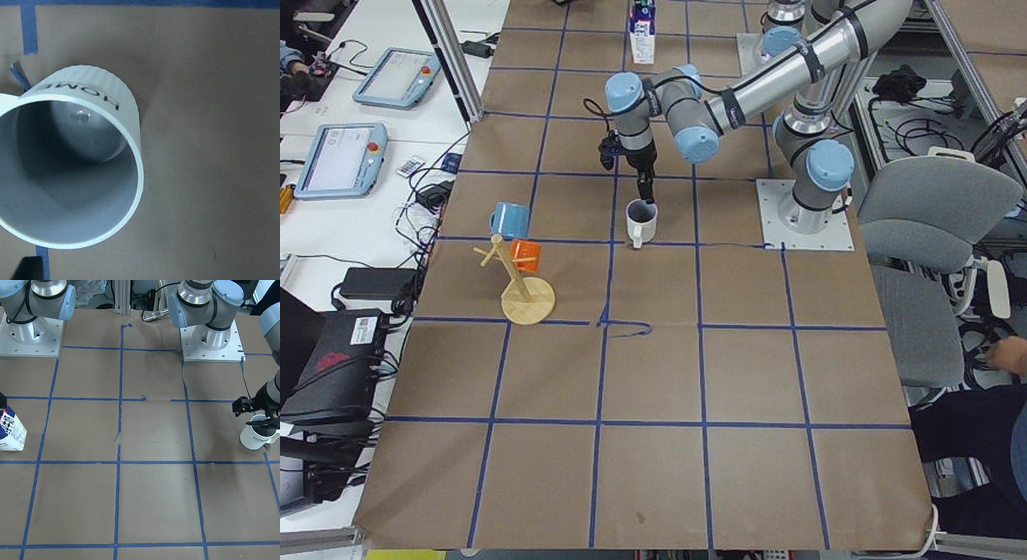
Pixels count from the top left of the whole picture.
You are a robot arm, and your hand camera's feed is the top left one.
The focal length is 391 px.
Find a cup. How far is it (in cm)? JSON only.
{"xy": [61, 166], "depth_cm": 28.2}
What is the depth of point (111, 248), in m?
0.317
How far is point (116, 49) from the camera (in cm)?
26.5
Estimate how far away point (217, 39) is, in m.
0.260
